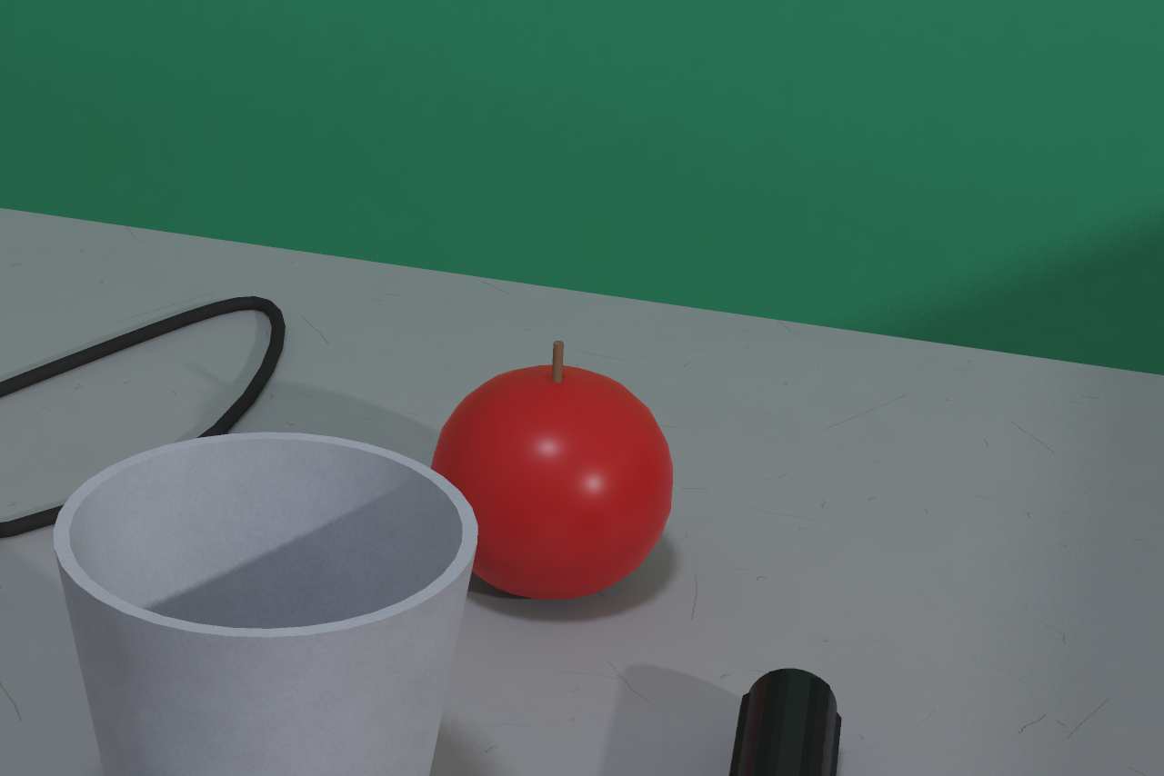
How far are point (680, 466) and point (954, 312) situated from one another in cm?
21.7

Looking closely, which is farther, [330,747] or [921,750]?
[921,750]

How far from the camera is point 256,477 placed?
0.557 m

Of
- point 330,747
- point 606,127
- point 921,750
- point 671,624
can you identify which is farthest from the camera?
point 606,127

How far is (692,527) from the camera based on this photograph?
701 millimetres

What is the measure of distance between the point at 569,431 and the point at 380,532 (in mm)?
92

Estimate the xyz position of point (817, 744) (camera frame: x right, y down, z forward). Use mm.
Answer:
(50, 76, 575)

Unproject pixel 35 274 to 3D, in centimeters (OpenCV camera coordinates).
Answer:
(-16.8, -3.5, 82.6)

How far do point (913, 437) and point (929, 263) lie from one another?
0.170 meters

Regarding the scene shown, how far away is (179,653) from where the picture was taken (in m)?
0.489

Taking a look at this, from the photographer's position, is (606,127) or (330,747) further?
(606,127)

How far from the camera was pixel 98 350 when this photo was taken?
772 millimetres

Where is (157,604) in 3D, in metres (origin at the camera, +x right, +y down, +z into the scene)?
(-0.087, 0.045, 0.554)

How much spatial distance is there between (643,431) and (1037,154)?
0.952 feet

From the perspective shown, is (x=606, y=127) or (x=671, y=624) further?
(x=606, y=127)

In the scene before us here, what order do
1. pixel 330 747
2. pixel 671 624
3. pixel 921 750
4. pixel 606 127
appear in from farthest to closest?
pixel 606 127, pixel 671 624, pixel 921 750, pixel 330 747

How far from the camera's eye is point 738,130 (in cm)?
91.0

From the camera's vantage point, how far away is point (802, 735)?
57.7cm

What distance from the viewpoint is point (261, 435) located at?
556 mm

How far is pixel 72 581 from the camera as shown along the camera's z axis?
50.1 centimetres

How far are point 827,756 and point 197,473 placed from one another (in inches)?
5.81

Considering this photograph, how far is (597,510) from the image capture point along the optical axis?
2.081ft

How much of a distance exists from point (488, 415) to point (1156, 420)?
0.227 metres
